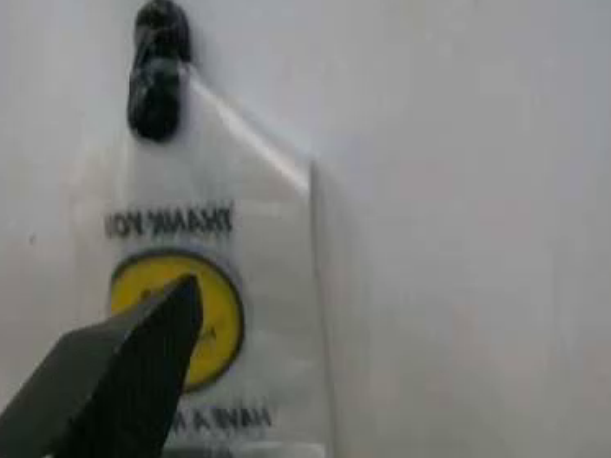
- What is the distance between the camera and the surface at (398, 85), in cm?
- I'd estimate 51.2 centimeters.
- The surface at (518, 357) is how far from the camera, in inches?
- Approximately 19.9 inches.
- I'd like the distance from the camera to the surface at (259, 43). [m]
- It's 0.560 meters away.
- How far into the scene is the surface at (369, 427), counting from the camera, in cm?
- Approximately 57.5 centimeters.
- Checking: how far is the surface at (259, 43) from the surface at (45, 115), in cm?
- Close to 29.0 centimeters.
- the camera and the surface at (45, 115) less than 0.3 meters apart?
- No.
